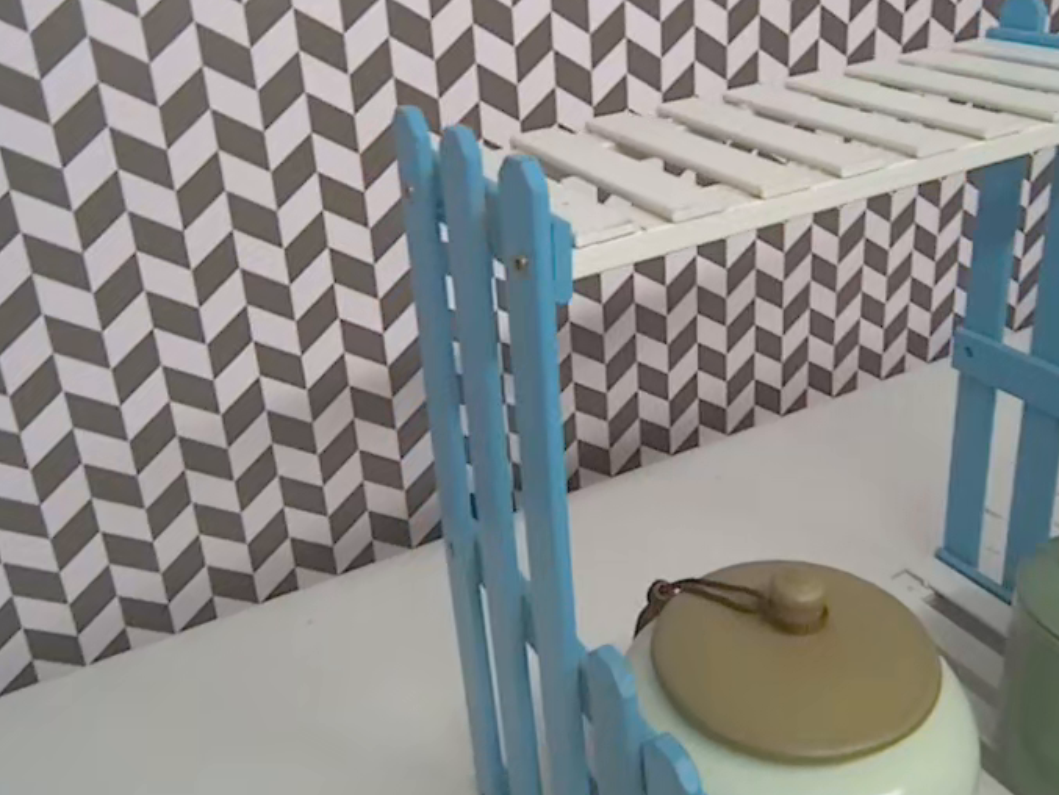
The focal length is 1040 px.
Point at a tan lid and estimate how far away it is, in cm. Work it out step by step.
Location: (809, 681)
Opposite edges: (796, 562), (796, 761)
Size in the image = 761 − 562 = 199 px
True size ≈ 7.0 cm
Distance from the camera = focal length × true size / size in the image = 1040 × 7.0 / 199 = 36.6 cm
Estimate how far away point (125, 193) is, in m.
0.543
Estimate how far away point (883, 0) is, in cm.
72.6
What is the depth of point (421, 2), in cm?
58.2
